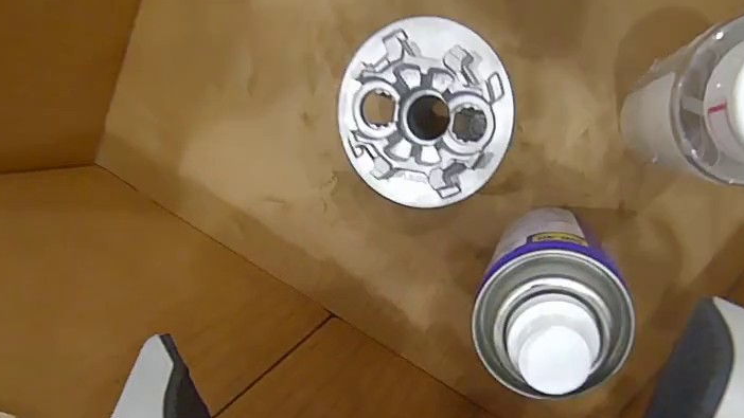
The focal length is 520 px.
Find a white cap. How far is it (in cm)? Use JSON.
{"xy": [553, 337], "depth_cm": 13.3}
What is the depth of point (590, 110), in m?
0.21
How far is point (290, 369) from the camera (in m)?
0.21
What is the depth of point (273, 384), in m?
0.20
